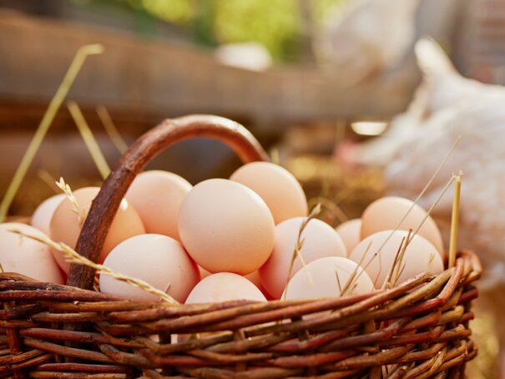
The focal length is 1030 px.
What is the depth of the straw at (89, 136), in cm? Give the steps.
Endpoints: (70, 100), (107, 176)
Physical span ≈ 5.3 cm
Span in the image = √((107 - 70)² + (176 - 100)²) = 85 px
Depth = focal length × physical span / span in the image = 1030 × 5.3 / 85 = 64.2 cm
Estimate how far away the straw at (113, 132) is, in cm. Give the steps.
Endpoints: (97, 105), (124, 152)
Physical span ≈ 3.6 cm
Span in the image = √((124 - 97)² + (152 - 105)²) = 54 px
Depth = focal length × physical span / span in the image = 1030 × 3.6 / 54 = 68.7 cm
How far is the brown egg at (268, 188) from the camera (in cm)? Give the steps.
Endpoints: (247, 163), (302, 217)
Physical span ≈ 4.3 cm
Span in the image = √((302 - 247)² + (217 - 163)²) = 77 px
Depth = focal length × physical span / span in the image = 1030 × 4.3 / 77 = 57.5 cm
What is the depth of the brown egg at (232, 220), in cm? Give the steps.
Endpoints: (177, 227), (274, 227)
Physical span ≈ 4.7 cm
Span in the image = 274 - 177 = 97 px
Depth = focal length × physical span / span in the image = 1030 × 4.7 / 97 = 49.9 cm
